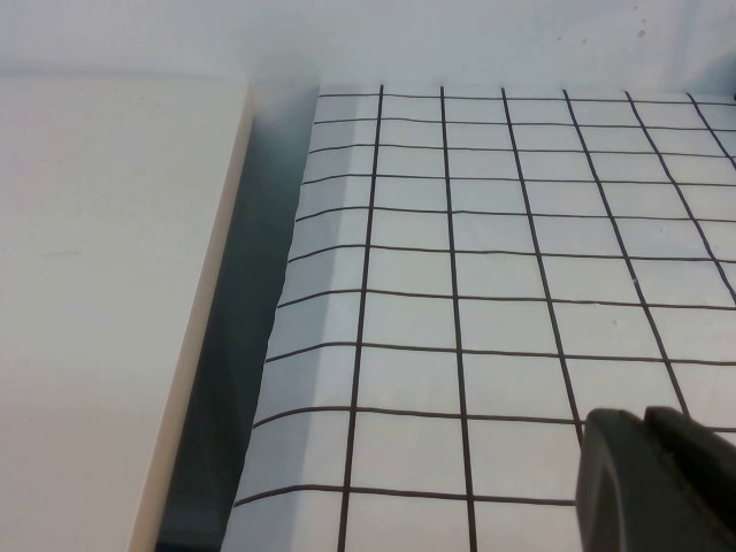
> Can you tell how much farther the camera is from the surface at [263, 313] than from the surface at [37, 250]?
342 millimeters
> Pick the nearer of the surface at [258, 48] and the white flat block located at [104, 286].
the white flat block located at [104, 286]
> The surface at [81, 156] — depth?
498 millimeters
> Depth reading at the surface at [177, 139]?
523 millimeters
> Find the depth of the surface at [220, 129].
539 millimeters
